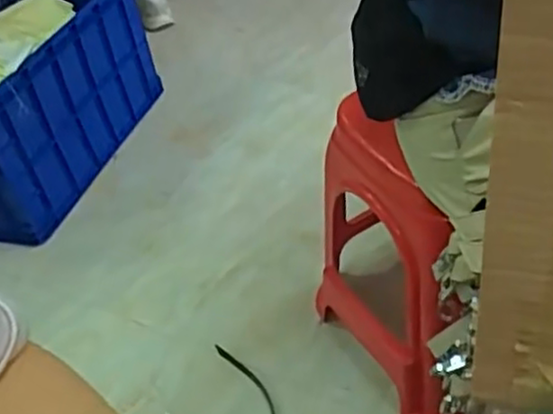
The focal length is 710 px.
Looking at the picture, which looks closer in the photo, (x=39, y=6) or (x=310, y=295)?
(x=310, y=295)

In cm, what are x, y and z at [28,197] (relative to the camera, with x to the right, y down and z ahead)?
(-46.5, -2.5, 147.6)

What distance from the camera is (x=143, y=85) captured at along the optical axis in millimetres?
1746

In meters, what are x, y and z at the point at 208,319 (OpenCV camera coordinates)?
(-0.121, 0.210, 1.428)

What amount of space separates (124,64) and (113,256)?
0.45 metres

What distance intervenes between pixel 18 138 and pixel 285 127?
0.57 metres

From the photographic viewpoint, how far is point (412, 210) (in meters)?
0.94

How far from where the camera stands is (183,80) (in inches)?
71.02

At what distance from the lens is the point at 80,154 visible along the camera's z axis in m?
1.60

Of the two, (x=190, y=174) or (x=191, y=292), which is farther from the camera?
(x=190, y=174)

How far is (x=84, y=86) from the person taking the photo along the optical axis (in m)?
1.60

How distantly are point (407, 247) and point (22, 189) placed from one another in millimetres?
813

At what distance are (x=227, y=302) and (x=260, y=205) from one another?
268mm

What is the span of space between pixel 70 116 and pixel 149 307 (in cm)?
43.2

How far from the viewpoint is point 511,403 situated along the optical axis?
0.42 meters

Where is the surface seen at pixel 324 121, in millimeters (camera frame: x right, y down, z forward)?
(121, -213, 1734)

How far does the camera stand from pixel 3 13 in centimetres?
170.2

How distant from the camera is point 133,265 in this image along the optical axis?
1.54 metres

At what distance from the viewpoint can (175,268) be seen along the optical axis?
1508mm

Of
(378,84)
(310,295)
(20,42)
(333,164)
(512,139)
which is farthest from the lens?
(20,42)

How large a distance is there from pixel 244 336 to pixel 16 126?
585 millimetres

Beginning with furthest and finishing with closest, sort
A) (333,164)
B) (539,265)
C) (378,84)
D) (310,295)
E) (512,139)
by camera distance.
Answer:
(310,295), (333,164), (378,84), (539,265), (512,139)

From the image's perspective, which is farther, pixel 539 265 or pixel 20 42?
pixel 20 42
